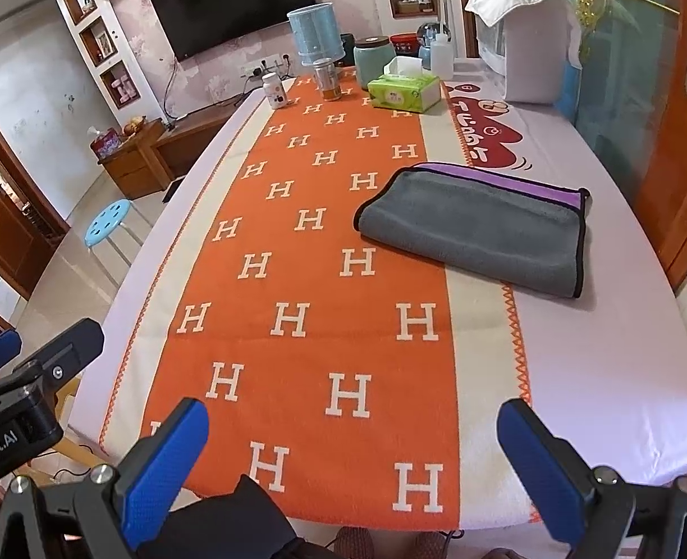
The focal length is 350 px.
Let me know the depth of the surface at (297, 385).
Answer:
around 0.347 metres
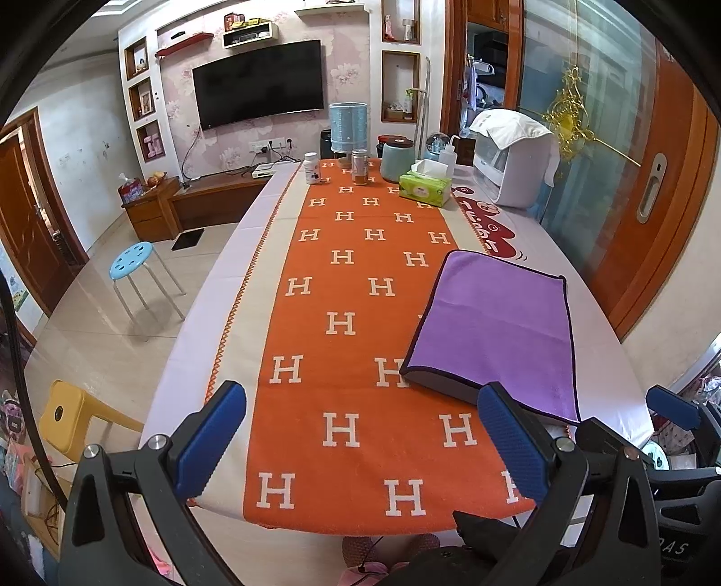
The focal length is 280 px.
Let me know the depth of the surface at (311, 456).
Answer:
around 0.295 metres
